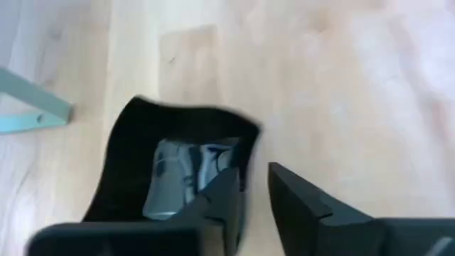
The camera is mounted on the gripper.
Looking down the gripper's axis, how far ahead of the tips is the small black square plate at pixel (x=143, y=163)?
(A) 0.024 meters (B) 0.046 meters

B

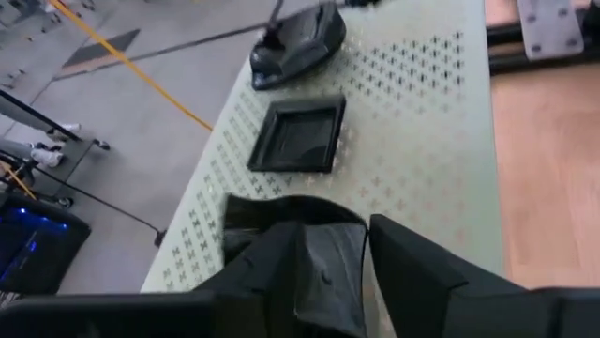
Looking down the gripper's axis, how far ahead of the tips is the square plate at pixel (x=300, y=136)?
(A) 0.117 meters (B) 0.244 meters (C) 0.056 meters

A

